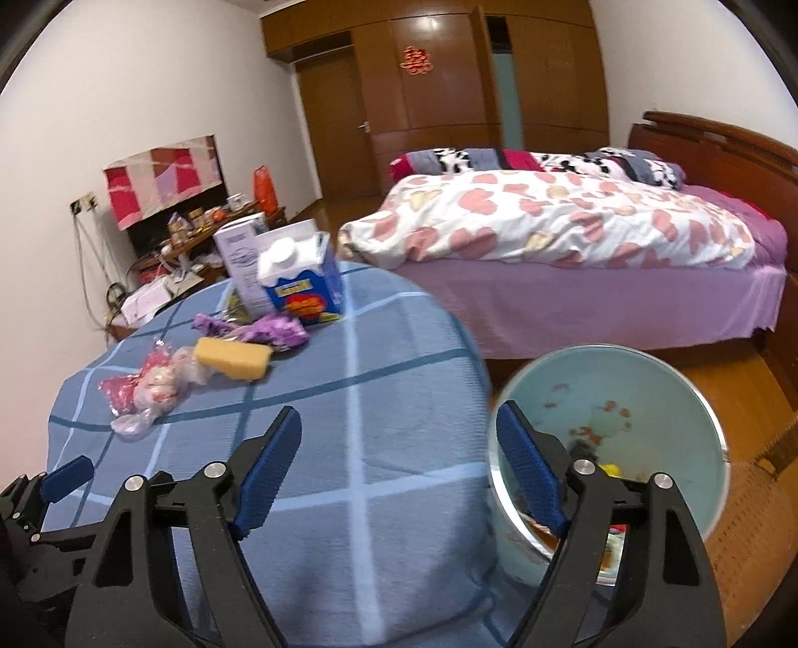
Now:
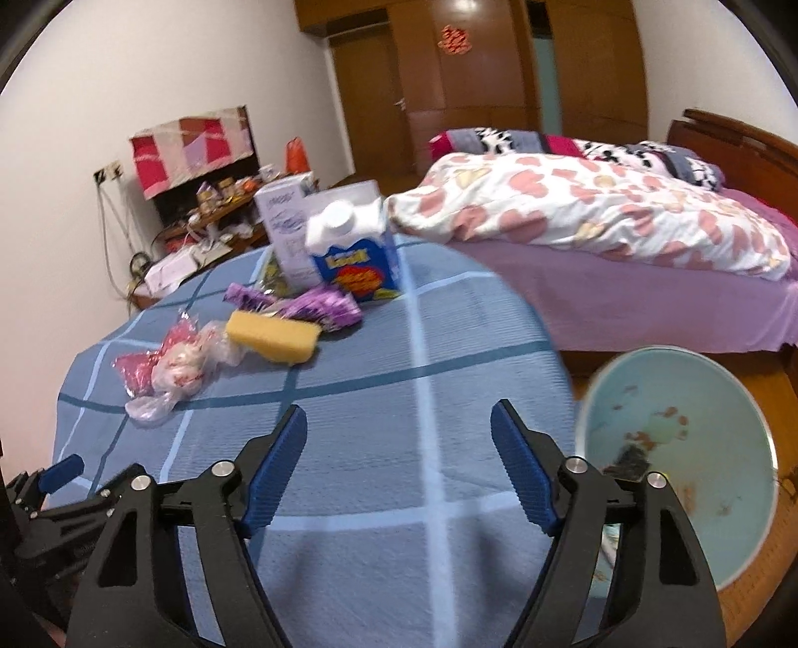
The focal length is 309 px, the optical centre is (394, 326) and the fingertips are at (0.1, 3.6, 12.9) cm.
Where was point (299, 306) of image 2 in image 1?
[254, 331]
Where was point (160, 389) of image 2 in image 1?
[142, 406]
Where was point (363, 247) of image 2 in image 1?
[306, 277]
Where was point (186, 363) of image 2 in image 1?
[162, 383]
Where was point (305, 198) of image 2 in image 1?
[257, 236]
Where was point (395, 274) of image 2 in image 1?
[336, 299]
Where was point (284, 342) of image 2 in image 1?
[242, 363]
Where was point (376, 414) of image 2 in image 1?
[315, 417]
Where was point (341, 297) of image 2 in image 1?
[289, 321]
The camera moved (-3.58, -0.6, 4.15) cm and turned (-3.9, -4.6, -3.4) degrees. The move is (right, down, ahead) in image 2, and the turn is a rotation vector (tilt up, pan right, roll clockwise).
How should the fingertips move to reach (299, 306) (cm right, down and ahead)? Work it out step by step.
In image 1: (254, 331)
Lens distortion: too large to triangulate
Estimated depth ≈ 27.2 cm
Right of the camera ≈ -8.7 cm
Down from the camera ≈ -1.9 cm
Offset = (right, down, depth) - fingertips = (-8.7, -1.9, 27.2) - (0.1, 3.6, 12.9) = (-8.8, -5.5, 14.3) cm
Between the fingers? no
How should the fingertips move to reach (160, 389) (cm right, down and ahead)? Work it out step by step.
In image 1: (142, 406)
Lens distortion: too large to triangulate
Estimated depth ≈ 21.8 cm
Right of the camera ≈ -21.4 cm
Down from the camera ≈ 5.7 cm
Offset = (right, down, depth) - fingertips = (-21.4, 5.7, 21.8) - (0.1, 3.6, 12.9) = (-21.5, 2.1, 8.9) cm
Between the fingers? no
